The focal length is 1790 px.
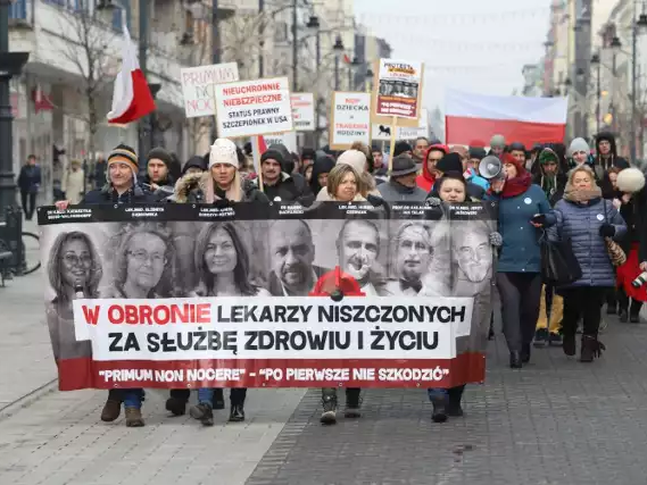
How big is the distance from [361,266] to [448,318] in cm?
63

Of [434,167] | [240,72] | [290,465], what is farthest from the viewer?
[240,72]

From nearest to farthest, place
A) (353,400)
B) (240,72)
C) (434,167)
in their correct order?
(353,400), (434,167), (240,72)

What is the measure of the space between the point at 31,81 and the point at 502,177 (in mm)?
35609

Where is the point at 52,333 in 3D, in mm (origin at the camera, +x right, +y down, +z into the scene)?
(-1663, 559, 11003)

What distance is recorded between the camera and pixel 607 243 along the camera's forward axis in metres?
14.4

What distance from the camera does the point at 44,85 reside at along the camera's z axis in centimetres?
5123

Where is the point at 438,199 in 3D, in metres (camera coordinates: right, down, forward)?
(0.71, -0.27, 11.12)

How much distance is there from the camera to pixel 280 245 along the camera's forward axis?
11.0 meters

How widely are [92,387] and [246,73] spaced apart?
67.4 metres

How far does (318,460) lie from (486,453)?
3.02ft

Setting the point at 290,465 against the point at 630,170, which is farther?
the point at 630,170

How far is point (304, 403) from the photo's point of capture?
12.0 metres

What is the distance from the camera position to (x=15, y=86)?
45.7 metres

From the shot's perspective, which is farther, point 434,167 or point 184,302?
point 434,167

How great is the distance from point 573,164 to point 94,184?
2699cm

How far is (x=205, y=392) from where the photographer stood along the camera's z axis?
433 inches

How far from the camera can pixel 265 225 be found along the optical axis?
11.0 meters

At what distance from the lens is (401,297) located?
11.0 metres

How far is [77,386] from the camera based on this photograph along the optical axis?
10948 mm

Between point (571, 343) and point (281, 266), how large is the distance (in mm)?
4473

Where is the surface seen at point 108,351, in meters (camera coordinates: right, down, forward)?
(-1.32, 0.67, 10.99)

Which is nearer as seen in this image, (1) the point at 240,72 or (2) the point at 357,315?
(2) the point at 357,315
